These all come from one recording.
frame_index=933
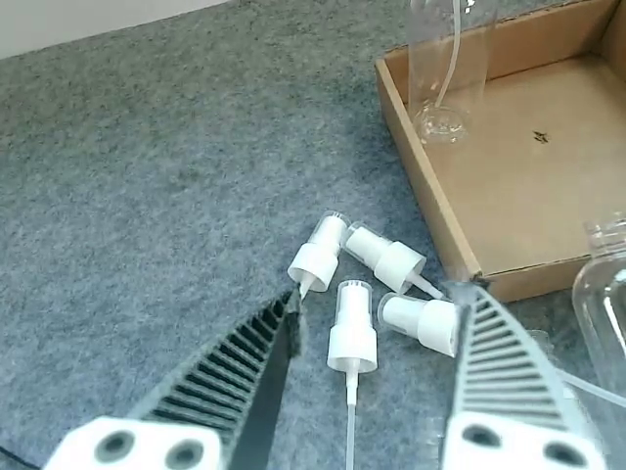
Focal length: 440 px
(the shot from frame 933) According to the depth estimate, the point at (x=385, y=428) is one hundred ninety-seven millimetres from the camera.
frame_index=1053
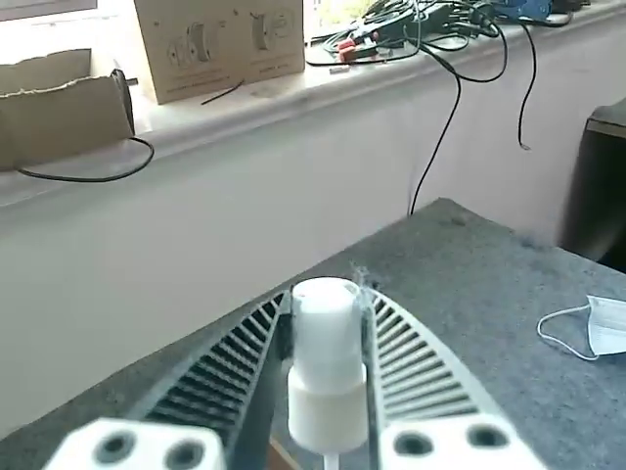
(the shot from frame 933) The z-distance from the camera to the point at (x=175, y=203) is two hundred eighty-eight millimetres.
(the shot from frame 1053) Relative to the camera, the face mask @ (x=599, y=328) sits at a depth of five hundred ten millimetres.
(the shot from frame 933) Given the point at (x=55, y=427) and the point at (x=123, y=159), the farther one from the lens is the point at (x=123, y=159).
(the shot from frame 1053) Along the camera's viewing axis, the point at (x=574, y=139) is one thousand twenty-four millimetres out.
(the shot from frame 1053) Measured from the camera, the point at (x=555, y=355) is four hundred ninety-one millimetres away.
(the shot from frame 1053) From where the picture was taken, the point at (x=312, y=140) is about five hundred fifty-one millimetres away.
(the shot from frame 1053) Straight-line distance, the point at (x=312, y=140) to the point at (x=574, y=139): seven hundred seventy-five millimetres.
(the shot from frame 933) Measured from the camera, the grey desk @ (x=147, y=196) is two hundred ninety-five millimetres away.
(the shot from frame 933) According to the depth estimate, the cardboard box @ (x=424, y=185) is two hundred twenty-two millimetres from the camera.
